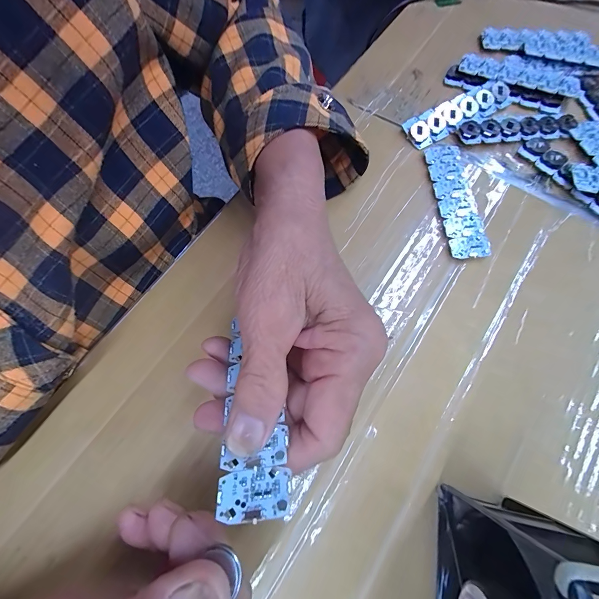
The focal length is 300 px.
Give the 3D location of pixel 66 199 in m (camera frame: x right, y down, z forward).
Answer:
(-0.123, -0.053, 0.161)

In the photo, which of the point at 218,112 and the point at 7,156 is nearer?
the point at 7,156

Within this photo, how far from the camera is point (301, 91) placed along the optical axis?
0.20 m

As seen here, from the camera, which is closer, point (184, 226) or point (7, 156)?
point (7, 156)

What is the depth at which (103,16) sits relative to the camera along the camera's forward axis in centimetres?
15.1

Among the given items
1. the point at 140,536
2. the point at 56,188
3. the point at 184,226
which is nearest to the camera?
the point at 140,536

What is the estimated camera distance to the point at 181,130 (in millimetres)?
216

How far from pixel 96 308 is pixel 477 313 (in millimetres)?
278

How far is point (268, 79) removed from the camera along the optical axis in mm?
200

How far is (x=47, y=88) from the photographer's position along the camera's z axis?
151 millimetres

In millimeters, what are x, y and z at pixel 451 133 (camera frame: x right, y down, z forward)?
(139, -152, 278)

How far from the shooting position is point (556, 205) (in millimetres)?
254

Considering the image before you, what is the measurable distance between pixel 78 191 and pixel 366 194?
202 mm

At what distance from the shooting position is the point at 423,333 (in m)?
0.22

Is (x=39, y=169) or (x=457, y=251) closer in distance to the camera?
(x=39, y=169)

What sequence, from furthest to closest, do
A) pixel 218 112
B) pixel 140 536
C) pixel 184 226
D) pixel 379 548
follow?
pixel 184 226
pixel 218 112
pixel 379 548
pixel 140 536

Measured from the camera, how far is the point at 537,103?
0.28 metres

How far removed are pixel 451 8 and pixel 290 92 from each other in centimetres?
30.0

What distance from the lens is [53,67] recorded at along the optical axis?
0.15 m

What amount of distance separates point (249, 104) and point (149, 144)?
7.3 centimetres

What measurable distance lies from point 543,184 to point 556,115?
0.265 ft

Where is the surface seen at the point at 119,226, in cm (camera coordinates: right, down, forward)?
(-11.9, -4.8, 20.2)

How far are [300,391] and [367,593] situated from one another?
129 millimetres
